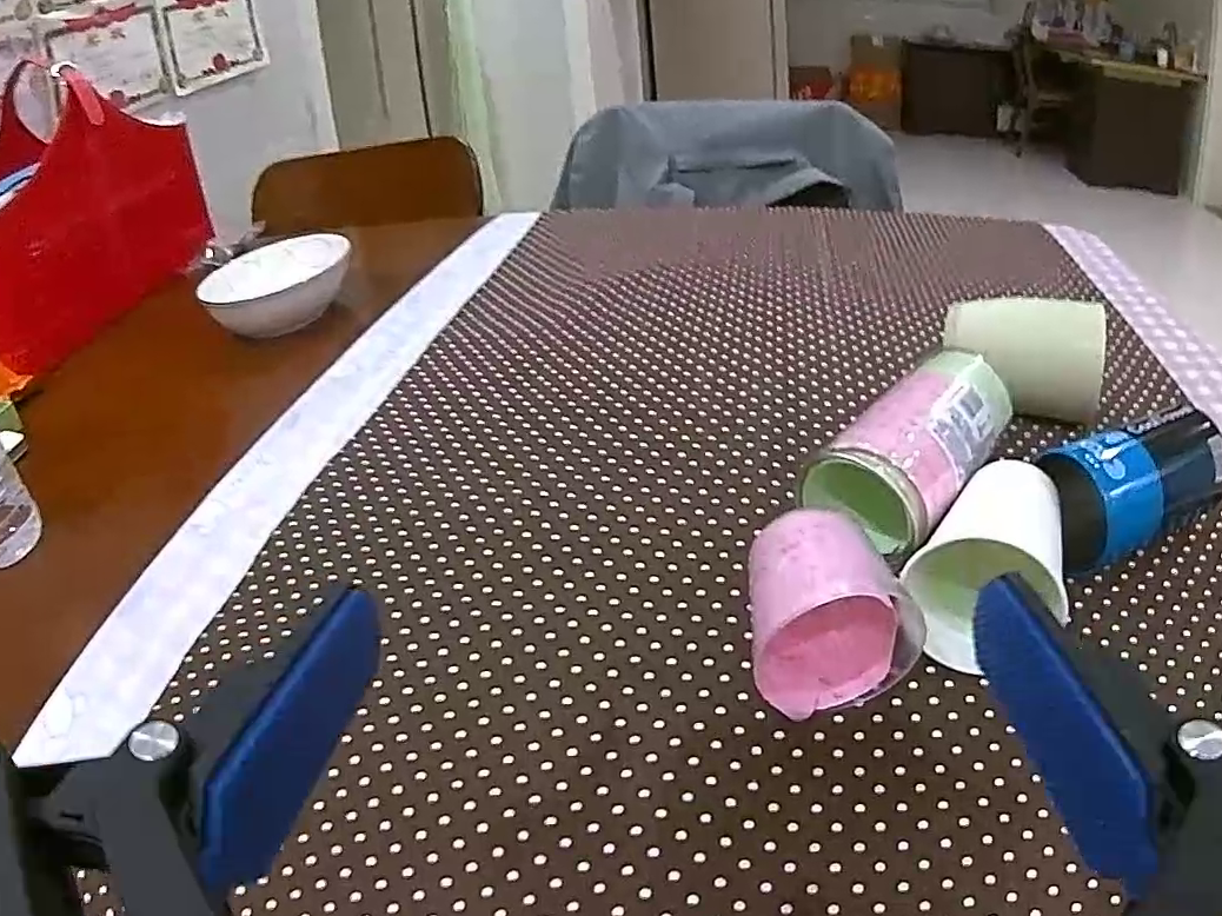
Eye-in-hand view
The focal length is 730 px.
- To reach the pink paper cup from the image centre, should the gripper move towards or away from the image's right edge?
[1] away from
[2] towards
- 2
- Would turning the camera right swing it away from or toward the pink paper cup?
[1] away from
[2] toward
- 2
